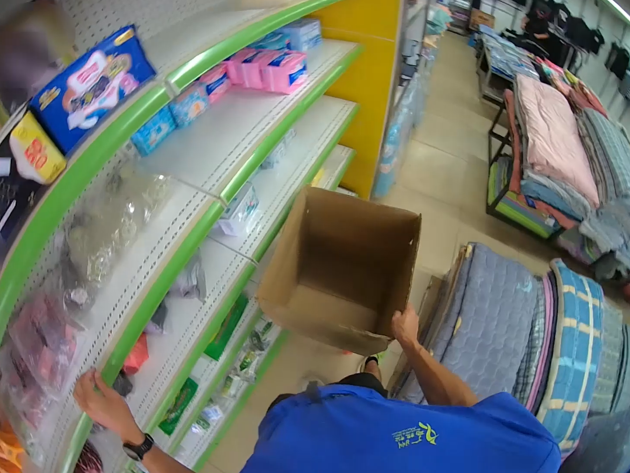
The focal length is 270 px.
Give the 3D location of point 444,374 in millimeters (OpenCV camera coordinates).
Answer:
(264, 281, 442)

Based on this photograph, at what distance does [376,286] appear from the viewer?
130.4 centimetres

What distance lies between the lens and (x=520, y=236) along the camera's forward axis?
80.37 inches

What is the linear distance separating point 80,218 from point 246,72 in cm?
62.8

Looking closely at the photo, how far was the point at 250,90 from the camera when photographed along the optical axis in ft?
2.445

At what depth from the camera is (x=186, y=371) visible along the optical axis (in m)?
0.663

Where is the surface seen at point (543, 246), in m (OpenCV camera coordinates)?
(2.333, 0.130, 1.974)

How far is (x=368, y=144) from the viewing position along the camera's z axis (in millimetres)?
1431

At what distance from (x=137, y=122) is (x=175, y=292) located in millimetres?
616

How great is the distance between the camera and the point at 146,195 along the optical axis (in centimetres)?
46.2

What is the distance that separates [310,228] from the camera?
121.0 cm

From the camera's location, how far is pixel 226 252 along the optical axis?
2.708 ft

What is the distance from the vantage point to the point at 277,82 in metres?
0.671

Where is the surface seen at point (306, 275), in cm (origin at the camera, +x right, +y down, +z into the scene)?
(-4.5, 21.3, 144.4)

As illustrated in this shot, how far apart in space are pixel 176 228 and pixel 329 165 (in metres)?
1.036

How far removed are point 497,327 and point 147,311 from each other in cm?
134.6

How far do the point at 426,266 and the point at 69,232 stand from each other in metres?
1.995
